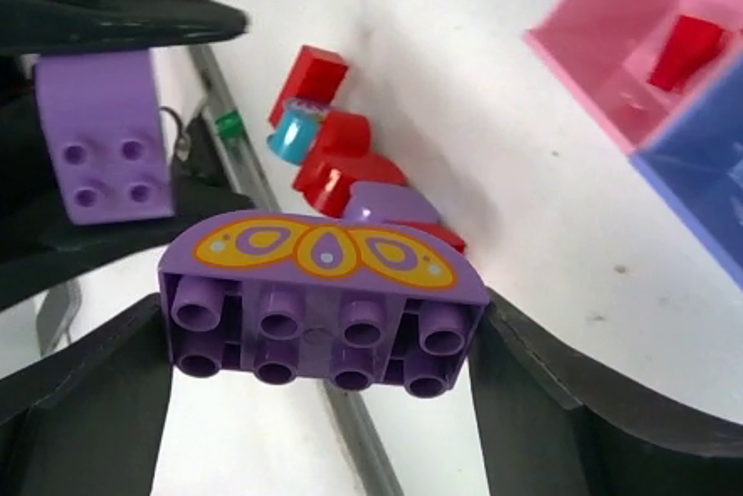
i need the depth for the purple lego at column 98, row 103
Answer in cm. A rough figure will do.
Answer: 19
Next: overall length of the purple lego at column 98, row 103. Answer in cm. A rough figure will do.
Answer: 5
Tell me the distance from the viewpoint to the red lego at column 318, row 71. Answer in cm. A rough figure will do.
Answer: 46
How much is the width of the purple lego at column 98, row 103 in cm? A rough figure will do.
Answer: 3
